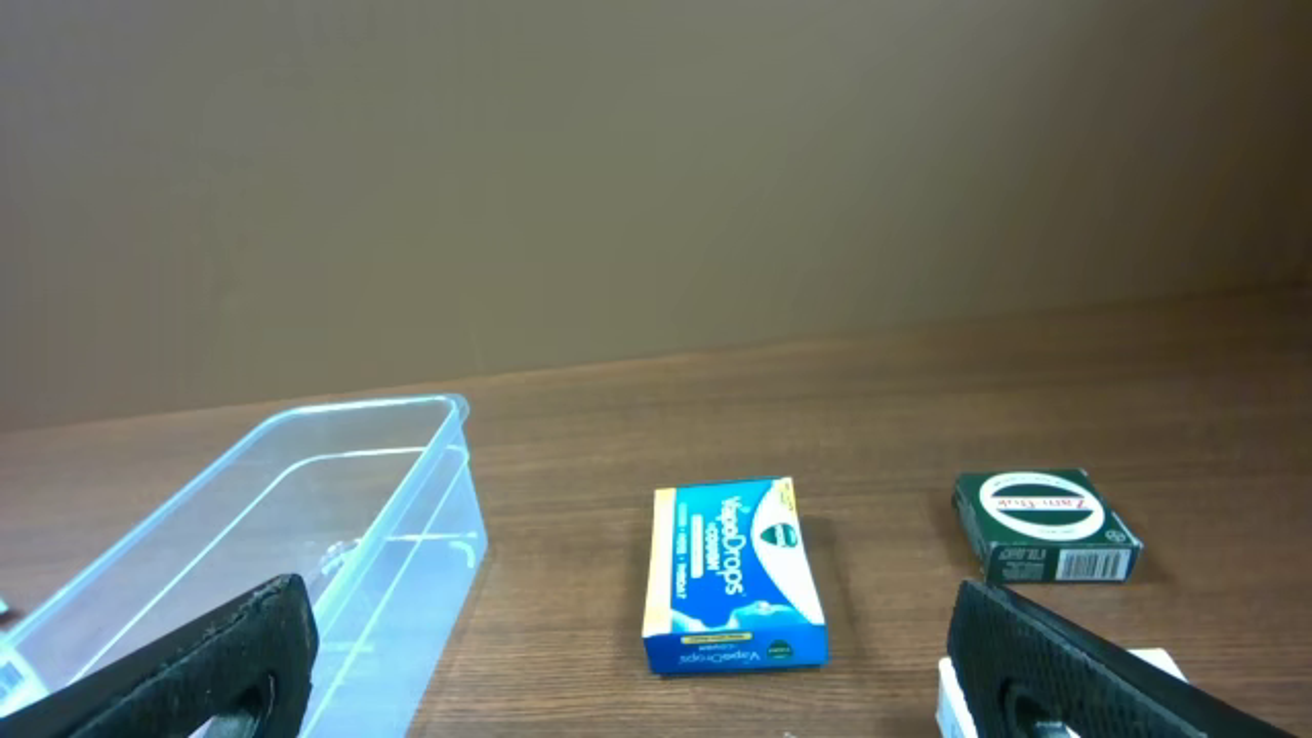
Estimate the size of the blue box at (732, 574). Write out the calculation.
Actual span ≈ 7.6 cm
Endpoints: (648, 580), (808, 570)
Span in the image = √((808 - 648)² + (580 - 570)²) = 160 px
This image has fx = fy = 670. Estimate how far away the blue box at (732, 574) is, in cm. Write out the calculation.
Depth = focal length × actual span / span in the image = 670 × 7.6 / 160 = 31.8 cm
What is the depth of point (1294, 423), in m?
0.407
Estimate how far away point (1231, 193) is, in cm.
55.7
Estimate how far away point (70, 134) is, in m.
0.577
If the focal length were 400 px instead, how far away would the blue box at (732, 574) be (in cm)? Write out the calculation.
Depth = focal length × actual span / span in the image = 400 × 7.6 / 160 = 19.0 cm
